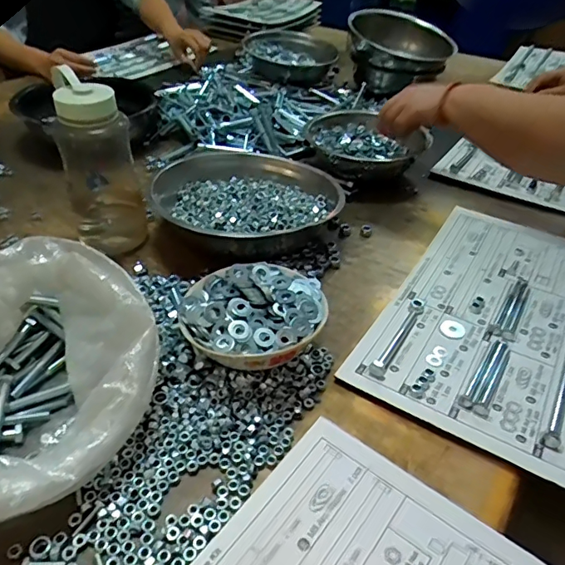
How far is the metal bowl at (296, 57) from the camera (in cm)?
110.5
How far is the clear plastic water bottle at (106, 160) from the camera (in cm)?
61.8
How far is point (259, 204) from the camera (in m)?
0.651
